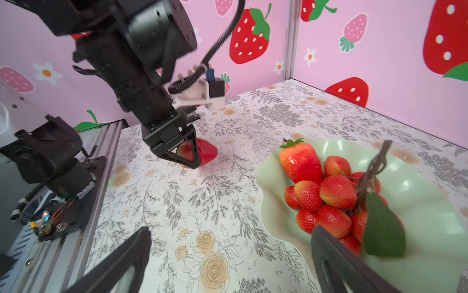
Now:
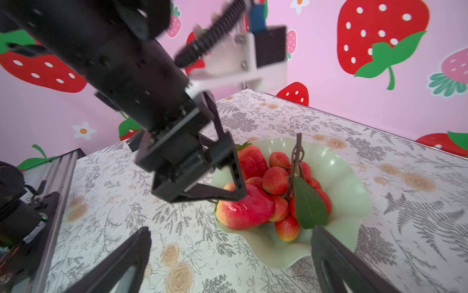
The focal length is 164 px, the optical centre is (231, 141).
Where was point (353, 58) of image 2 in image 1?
[448, 53]
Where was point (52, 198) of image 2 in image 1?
[100, 161]
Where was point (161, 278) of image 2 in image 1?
[196, 264]
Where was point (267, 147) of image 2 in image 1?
[320, 148]
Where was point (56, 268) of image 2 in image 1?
[101, 228]
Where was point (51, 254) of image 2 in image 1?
[98, 213]
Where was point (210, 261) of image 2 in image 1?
[247, 260]
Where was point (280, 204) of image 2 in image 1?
[341, 220]
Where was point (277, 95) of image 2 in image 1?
[326, 90]
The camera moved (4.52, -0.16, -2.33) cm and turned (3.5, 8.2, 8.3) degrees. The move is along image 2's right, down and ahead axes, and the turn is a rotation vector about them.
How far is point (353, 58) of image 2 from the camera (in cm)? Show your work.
In image 1: (448, 53)
Lens distortion: small, but non-square pixels can throw off triangulation
Estimated depth ≈ 42.9 cm
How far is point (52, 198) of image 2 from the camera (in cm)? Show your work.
In image 1: (100, 161)
Lens distortion: small
With the camera's turn undone = (100, 161) rotated by (-3.5, -8.2, -8.3) degrees = (60, 198)
Disparity in x = 60 - 52 = 8 px, too small to triangulate
Estimated depth ≈ 38.8 cm
